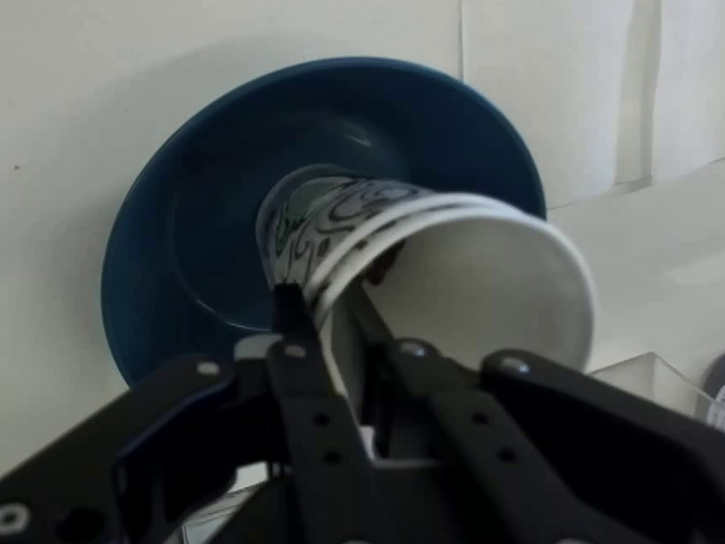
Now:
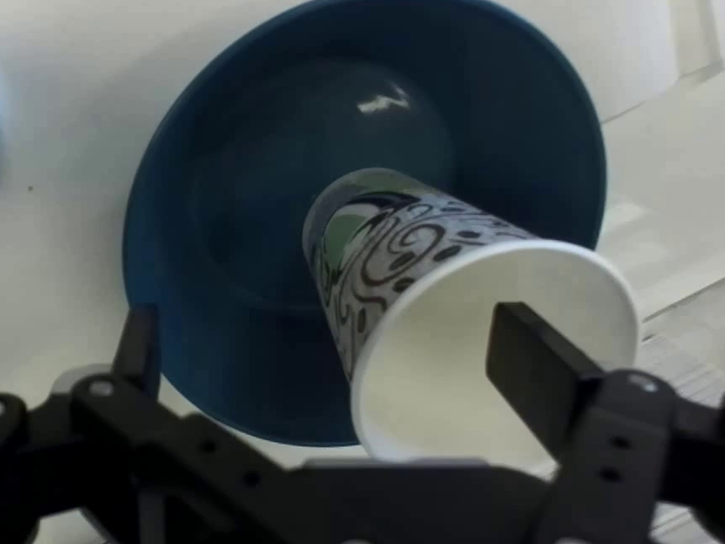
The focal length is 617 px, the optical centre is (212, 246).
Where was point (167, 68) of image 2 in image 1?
[171, 83]
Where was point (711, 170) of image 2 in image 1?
[624, 269]
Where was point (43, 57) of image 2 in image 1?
[55, 48]
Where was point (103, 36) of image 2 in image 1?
[118, 41]
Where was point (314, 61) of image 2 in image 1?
[308, 106]
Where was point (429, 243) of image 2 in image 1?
moved
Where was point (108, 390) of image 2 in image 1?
on the gripper
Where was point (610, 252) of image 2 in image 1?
hidden
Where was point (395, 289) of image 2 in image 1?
moved
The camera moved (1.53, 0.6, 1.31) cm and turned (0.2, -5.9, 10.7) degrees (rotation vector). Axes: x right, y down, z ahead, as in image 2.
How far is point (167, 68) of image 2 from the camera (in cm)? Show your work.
Same point in image 1: (171, 83)
Lens distortion: small
With the camera's turn undone = (171, 83) rotated by (-0.2, 5.9, -10.7) degrees = (205, 90)
Parallax in x = 205 - 167 = 38 px
Pixels from centre = 205 - 212 = -7 px
Depth = (focal length * move right - pixels from centre * move ahead) / parallax = (617 * 1.53 - (-7) * 1.31) / 38 = (944.01 - (-9.17)) / 38 = 953.18 / 38 = 25.1 cm
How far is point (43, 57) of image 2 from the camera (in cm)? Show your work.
Same point in image 1: (55, 48)
Lens distortion: small
With the camera's turn undone = (55, 48) rotated by (-0.2, 5.9, -10.7) degrees = (88, 81)
Parallax in x = 88 - 43 = 45 px
Pixels from centre = 88 - 212 = -124 px
Depth = (focal length * move right - pixels from centre * move ahead) / parallax = (617 * 1.53 - (-124) * 1.31) / 45 = (944.01 - (-162.44)) / 45 = 1106.45 / 45 = 24.6 cm
